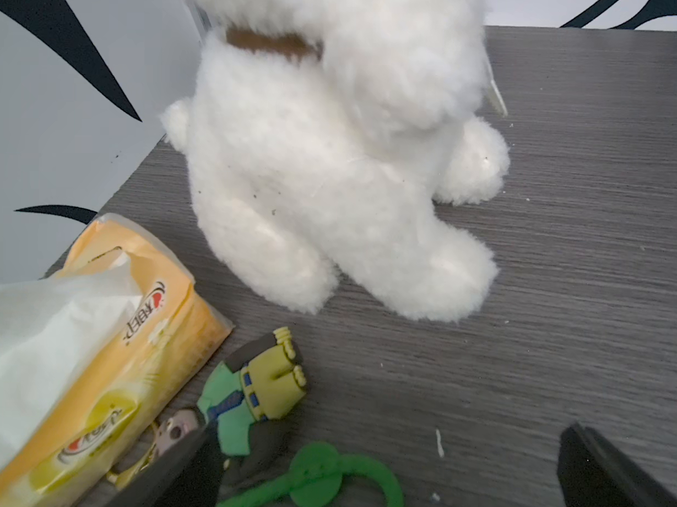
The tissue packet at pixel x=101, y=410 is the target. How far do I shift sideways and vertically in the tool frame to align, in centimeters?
11.0 centimetres to the left and 3.2 centimetres down
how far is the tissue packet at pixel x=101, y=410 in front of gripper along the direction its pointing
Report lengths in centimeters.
About 3.9 centimetres
